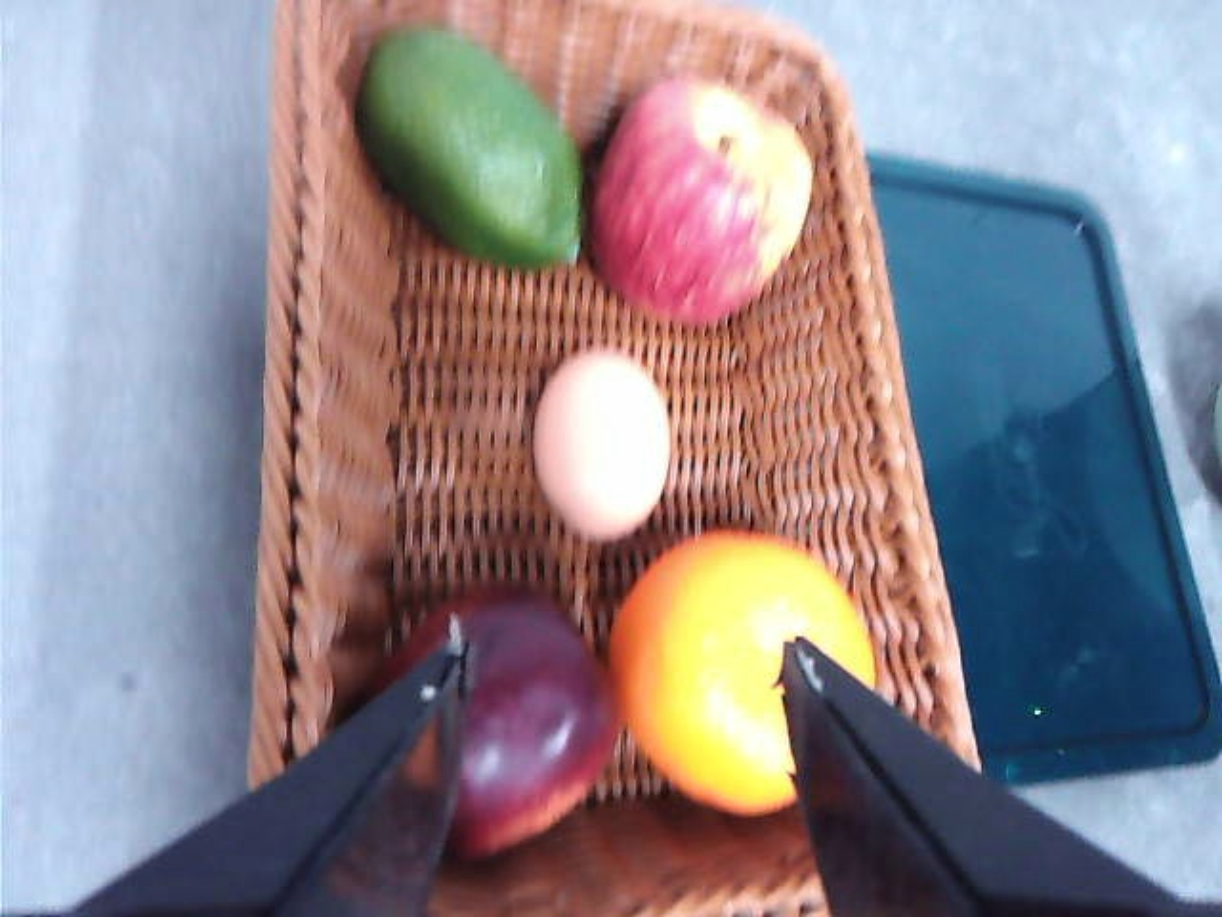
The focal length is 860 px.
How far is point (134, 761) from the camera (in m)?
0.240
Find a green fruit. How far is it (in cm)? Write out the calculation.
Position in the image: (455, 132)
Edges: (416, 212), (533, 94)
Size in the image = √((533 - 416)² + (212 - 94)²) = 166 px
Actual size ≈ 5.3 cm
Depth = focal length × actual size / size in the image = 860 × 5.3 / 166 = 27.5 cm
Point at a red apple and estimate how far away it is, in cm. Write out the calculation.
Position in the image: (701, 191)
Edges: (646, 304), (748, 101)
Size in the image = √((748 - 646)² + (304 - 101)²) = 227 px
Actual size ≈ 7.6 cm
Depth = focal length × actual size / size in the image = 860 × 7.6 / 227 = 28.8 cm
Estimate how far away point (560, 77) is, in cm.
31.6
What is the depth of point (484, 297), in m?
0.306
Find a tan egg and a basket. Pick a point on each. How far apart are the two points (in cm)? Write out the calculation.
Tan egg: pixel (600, 419), depth ≈ 26.5 cm
Basket: pixel (413, 352), depth ≈ 29.2 cm
Offset in the image plane ≈ 6.8 cm
Depth offset = 29.2 - 26.5 = 2.7 cm
Total distance = √(offset in the image plane² + depth offset²) = √(6.8² + 2.7²) = 7.3 cm
